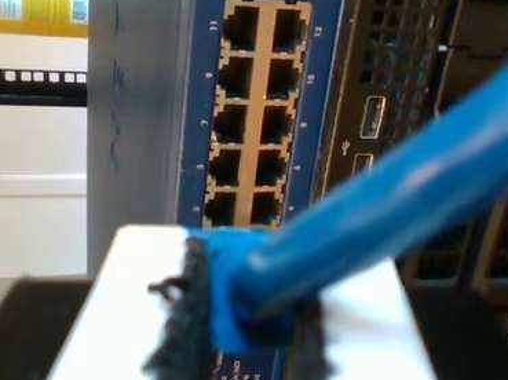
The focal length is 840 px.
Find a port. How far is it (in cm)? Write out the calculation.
Pixel: (375, 108)
Edge pixels: (368, 138), (377, 95)
Size in the image = √((377 - 368)² + (138 - 95)²) = 44 px
Actual size ≈ 1.4 cm
Depth = focal length · actual size / size in the image = 840 · 1.4 / 44 = 26.7 cm
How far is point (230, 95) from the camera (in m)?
0.254
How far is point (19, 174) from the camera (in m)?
3.197
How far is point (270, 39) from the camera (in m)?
0.248
